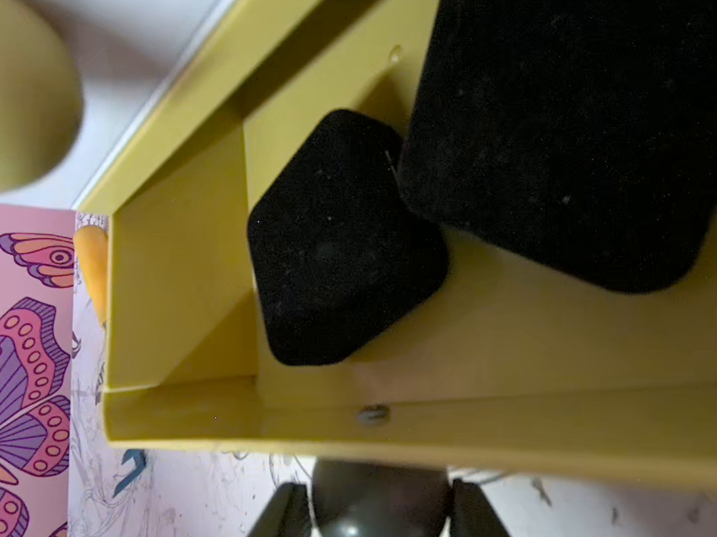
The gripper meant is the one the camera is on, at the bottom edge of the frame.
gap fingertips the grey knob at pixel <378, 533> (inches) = 0.4
